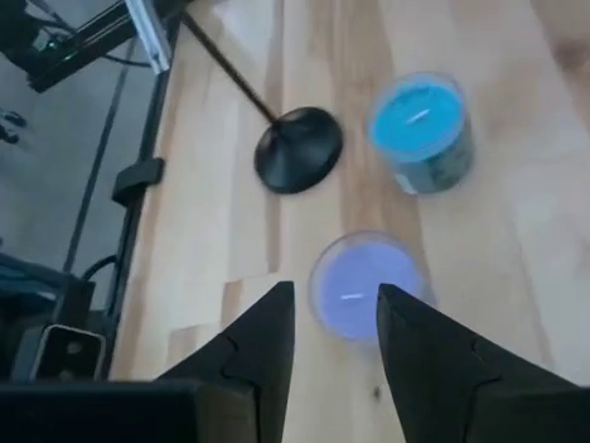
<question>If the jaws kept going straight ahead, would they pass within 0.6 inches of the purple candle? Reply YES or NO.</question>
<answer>NO.</answer>
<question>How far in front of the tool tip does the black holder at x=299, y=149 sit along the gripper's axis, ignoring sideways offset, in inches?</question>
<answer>6.8 inches.</answer>
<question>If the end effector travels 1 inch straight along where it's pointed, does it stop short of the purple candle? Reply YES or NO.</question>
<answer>YES.</answer>
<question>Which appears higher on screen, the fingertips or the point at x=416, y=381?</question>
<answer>The fingertips.</answer>
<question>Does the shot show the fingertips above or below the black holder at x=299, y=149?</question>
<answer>Below.</answer>
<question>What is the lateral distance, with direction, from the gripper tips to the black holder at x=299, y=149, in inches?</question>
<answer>0.4 inches to the left.</answer>
